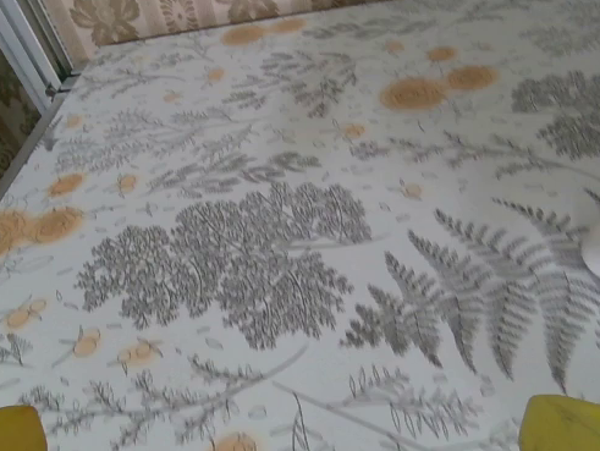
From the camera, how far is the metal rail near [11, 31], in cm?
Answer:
43.4 cm
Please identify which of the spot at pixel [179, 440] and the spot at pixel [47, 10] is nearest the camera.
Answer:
the spot at pixel [179, 440]
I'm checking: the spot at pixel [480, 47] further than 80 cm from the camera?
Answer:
no
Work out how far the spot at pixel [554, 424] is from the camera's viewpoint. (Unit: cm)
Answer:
8.6 cm
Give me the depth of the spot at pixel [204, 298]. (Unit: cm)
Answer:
22.6 cm
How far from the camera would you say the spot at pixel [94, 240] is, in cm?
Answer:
26.7 cm
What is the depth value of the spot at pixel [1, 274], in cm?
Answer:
25.8 cm
